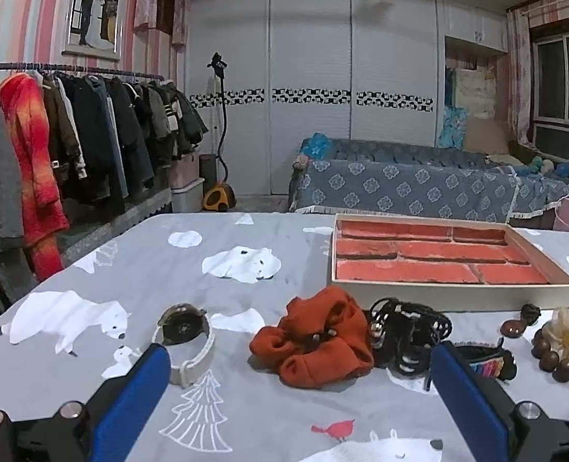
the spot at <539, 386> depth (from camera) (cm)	18.0
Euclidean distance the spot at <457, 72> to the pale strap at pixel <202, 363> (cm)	406.7
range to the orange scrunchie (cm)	23.2
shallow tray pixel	<452, 294>
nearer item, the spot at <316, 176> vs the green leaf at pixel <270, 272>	Not visible.
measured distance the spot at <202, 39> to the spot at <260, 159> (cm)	164.9
